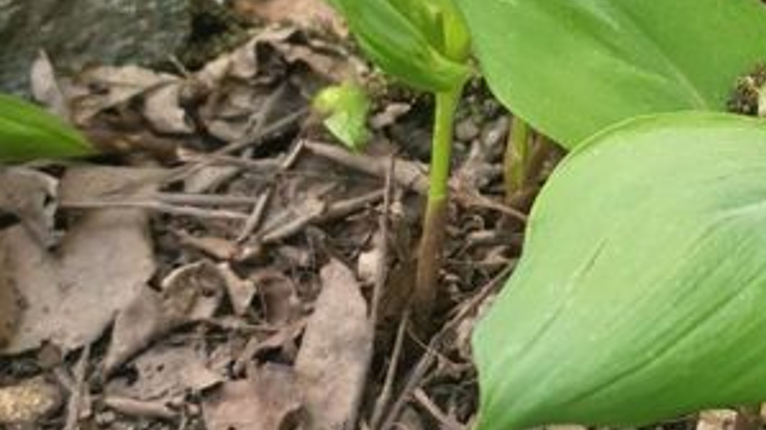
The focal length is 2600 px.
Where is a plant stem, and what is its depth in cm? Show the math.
Location: (436, 206)
Edge pixels: (421, 318), (449, 90)
Size in pixels = sqrt((449 - 421)^2 + (318 - 90)^2) = 230 px
True size: about 5.2 cm
Distance = focal length * true size / size in pixels = 2600 * 5.2 / 230 = 58.8 cm
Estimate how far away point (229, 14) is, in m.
0.705
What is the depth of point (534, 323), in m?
0.423
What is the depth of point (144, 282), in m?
0.627
